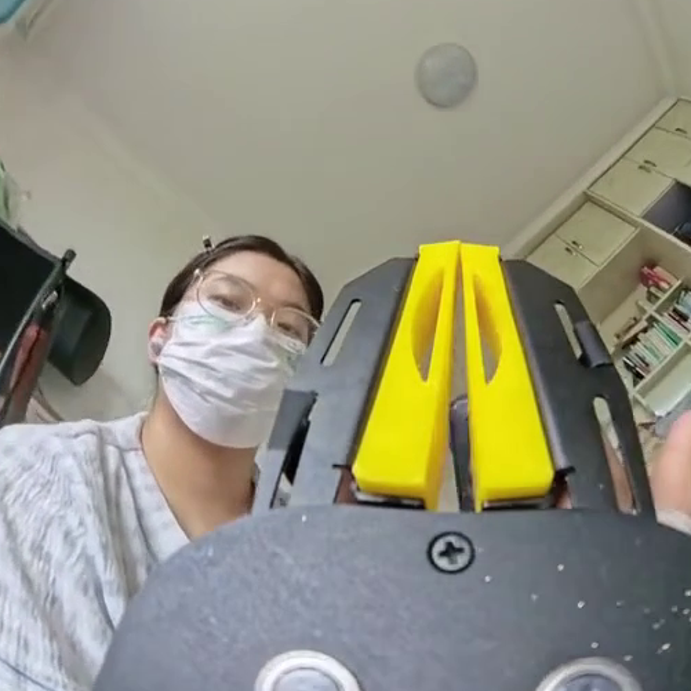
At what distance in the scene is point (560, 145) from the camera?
2574 mm

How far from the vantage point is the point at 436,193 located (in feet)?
9.259

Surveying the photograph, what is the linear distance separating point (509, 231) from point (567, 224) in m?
0.555

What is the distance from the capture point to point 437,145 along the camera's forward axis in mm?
2559

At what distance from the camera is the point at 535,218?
119.37 inches

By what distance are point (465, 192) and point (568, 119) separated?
1.114m

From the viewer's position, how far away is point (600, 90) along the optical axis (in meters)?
2.221

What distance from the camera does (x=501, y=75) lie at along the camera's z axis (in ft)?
7.183

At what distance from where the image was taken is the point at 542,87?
88.13 inches

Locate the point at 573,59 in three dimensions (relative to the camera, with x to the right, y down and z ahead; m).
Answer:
(1.678, -2.187, 2.067)

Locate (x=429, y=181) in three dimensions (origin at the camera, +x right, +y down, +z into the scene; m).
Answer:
(0.618, -1.257, 2.748)

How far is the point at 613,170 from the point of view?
8.672ft

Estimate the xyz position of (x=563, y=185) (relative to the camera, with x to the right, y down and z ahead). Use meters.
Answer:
(1.900, -1.381, 2.827)

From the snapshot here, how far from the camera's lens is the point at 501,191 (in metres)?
2.838
